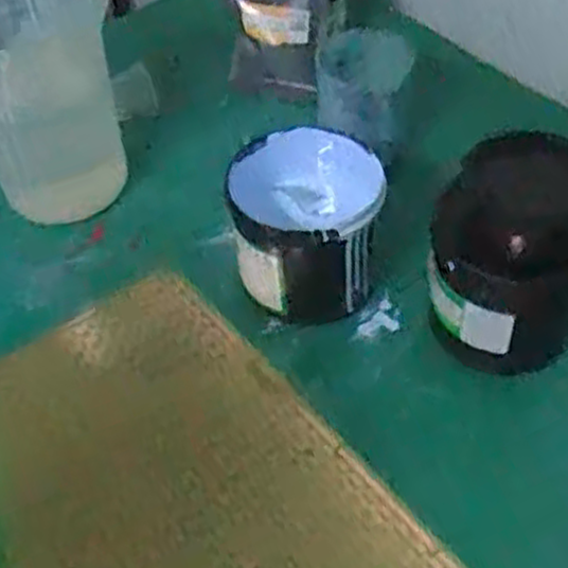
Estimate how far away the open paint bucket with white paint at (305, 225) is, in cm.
66.7
